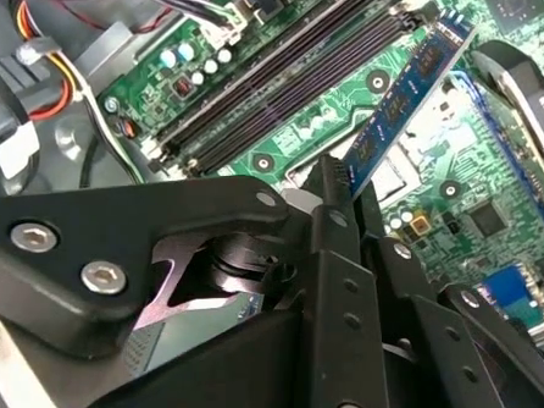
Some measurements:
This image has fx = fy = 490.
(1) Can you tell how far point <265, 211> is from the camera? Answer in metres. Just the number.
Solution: 0.116
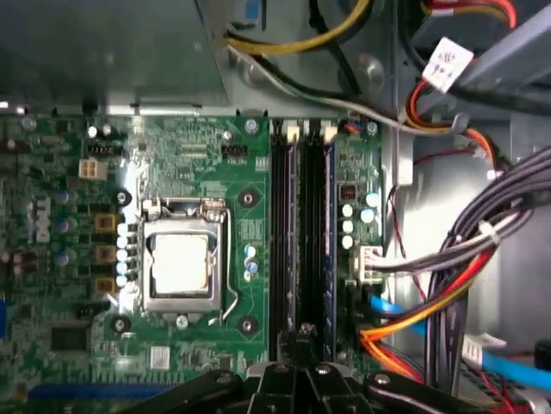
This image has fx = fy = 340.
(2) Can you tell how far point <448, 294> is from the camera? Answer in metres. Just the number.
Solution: 0.154
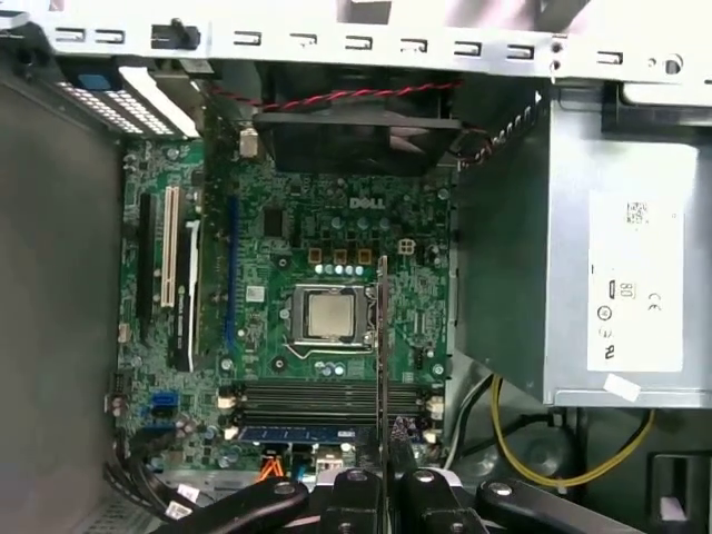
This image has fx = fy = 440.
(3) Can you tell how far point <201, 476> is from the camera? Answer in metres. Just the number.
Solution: 0.324
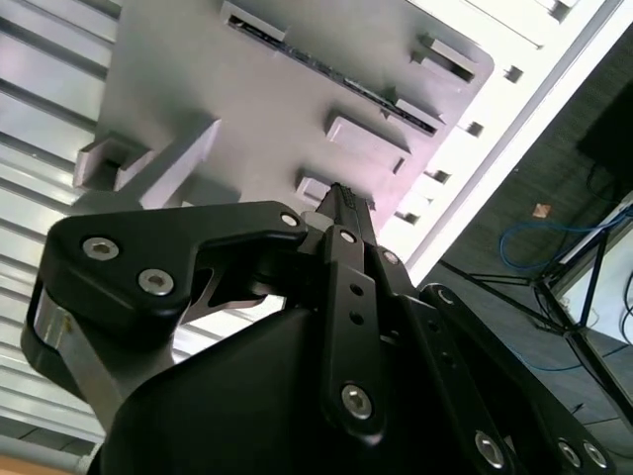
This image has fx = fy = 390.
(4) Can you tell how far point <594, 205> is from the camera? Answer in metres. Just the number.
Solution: 1.177
